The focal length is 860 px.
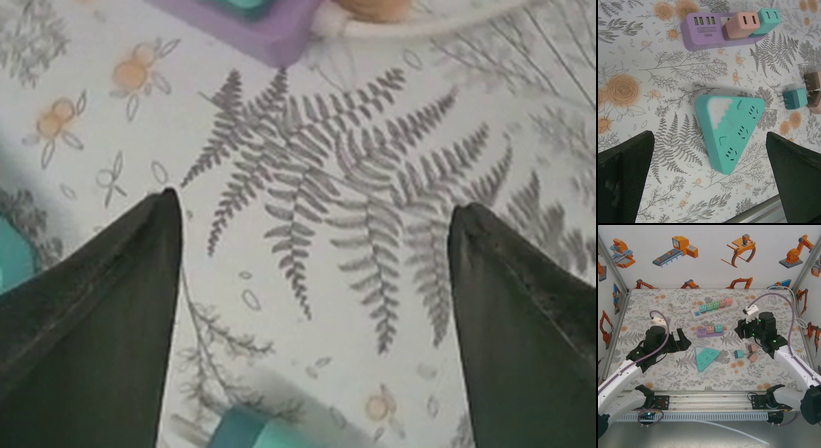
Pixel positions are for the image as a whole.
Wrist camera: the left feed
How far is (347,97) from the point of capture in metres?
0.329

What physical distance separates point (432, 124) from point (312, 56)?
0.054m

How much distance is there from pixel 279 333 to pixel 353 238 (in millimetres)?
44

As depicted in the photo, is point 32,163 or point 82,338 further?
point 32,163

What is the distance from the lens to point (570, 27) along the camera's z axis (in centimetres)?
32.5

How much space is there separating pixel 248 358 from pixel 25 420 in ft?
0.809

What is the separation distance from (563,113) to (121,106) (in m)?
0.171

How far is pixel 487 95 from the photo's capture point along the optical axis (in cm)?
32.5

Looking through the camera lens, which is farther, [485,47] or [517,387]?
[485,47]

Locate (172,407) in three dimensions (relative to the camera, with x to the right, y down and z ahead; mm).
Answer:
(-45, 64, 321)

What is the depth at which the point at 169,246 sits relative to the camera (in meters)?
0.139

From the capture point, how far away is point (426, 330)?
316mm

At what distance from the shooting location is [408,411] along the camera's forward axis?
0.314 metres

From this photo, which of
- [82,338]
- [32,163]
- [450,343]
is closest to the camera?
[82,338]

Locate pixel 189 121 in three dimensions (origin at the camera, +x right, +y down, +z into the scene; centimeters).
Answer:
(-4.2, -4.0, 33.3)

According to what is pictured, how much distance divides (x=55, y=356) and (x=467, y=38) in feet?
0.895

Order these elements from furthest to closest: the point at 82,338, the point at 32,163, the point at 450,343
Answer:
the point at 32,163 → the point at 450,343 → the point at 82,338

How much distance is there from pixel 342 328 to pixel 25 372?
245 mm

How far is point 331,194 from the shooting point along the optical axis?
32.5 cm

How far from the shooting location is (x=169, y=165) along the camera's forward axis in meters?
0.332

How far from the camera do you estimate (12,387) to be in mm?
73

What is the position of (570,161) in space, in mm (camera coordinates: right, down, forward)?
(102, -24, 319)
